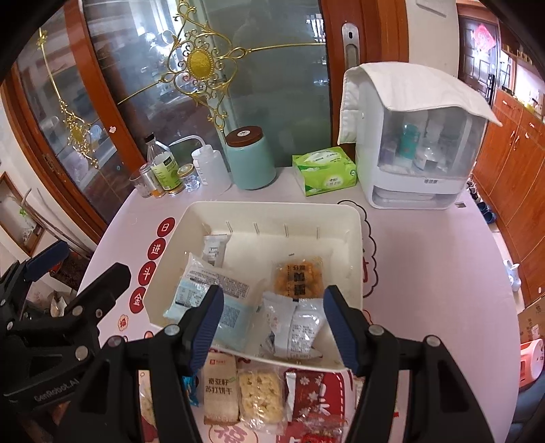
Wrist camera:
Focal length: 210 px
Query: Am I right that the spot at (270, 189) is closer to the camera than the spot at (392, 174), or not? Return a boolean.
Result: false
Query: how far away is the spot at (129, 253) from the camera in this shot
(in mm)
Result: 467 millimetres
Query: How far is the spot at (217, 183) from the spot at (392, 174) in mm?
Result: 417 millimetres
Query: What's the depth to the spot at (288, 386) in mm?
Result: 237 millimetres
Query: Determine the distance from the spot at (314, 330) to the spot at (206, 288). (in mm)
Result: 187 millimetres
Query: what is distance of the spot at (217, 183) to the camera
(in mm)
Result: 524 millimetres
